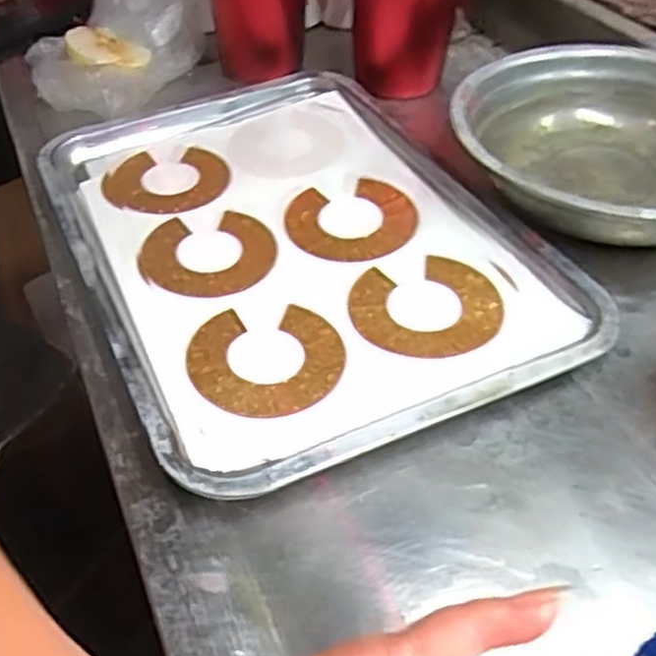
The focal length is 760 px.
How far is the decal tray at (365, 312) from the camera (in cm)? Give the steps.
Edge pixels: (152, 454), (592, 278)
Physical size ≈ 29.8 cm
Apparent size = sqrt((592 - 152)^2 + (454 - 278)^2) = 474 px
Depth = focal length * physical size / apparent size = 760 * 29.8 / 474 = 47.8 cm
